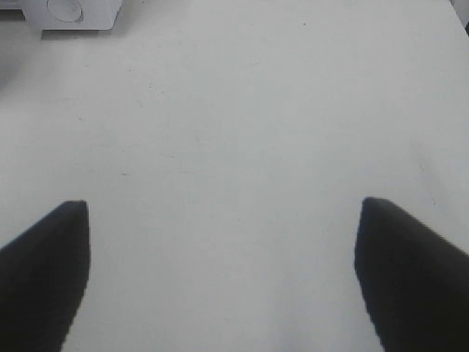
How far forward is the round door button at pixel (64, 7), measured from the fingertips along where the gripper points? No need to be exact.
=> 40 centimetres
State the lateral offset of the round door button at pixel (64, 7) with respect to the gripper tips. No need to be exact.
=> 16 centimetres left
